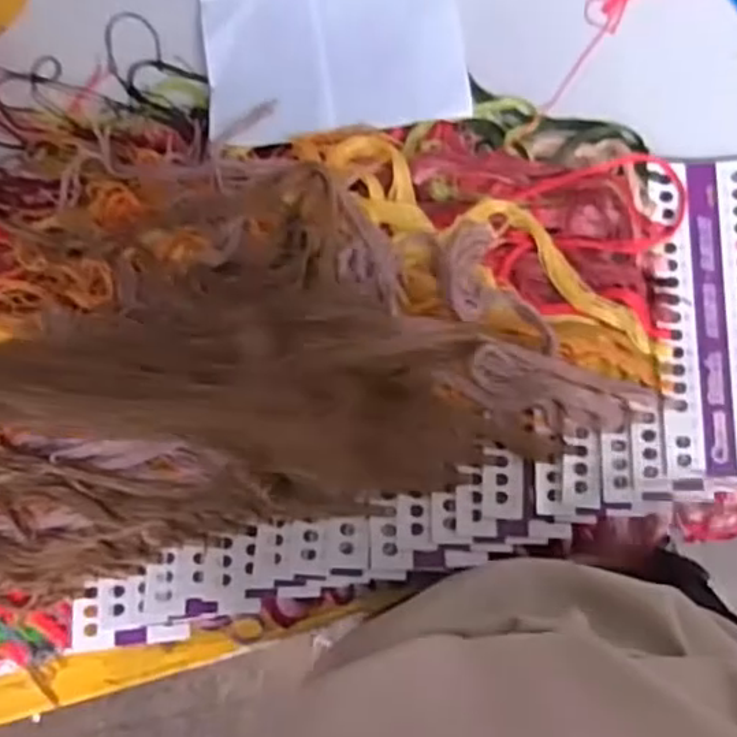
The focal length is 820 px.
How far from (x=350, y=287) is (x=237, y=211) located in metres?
0.108

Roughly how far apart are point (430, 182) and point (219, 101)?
191 millimetres

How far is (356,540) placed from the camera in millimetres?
604

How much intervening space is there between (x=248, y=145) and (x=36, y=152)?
195mm

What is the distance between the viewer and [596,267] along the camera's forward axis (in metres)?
0.600

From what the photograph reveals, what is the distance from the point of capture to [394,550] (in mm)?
598

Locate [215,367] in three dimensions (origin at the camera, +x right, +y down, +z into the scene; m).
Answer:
(-0.093, -0.001, 0.534)

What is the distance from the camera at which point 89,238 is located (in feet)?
2.259

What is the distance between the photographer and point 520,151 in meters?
0.638

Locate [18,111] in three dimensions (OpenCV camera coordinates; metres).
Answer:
(-0.297, -0.223, 0.751)

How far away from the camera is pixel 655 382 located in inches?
23.40

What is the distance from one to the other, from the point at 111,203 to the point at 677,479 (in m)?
0.496

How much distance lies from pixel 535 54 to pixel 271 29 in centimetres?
22.2

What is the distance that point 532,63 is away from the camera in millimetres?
654

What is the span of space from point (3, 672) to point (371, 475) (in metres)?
0.367

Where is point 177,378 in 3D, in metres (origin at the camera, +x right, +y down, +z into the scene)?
(-0.115, 0.006, 0.525)

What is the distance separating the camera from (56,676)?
72.5cm

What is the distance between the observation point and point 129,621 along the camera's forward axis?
2.059 feet
